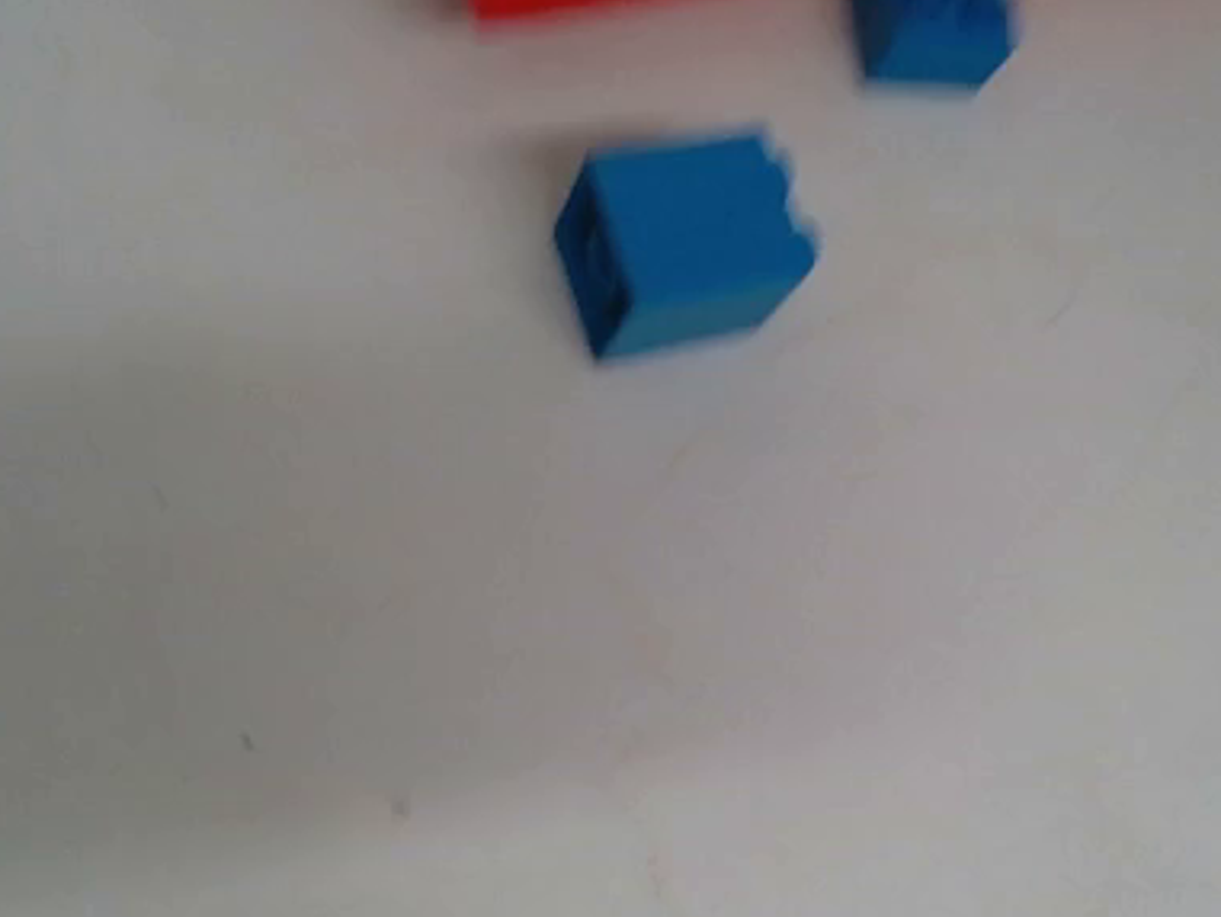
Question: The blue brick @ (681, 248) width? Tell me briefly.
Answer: roughly 0.046 meters

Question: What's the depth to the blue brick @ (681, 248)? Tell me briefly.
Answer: Roughly 0.237 meters.

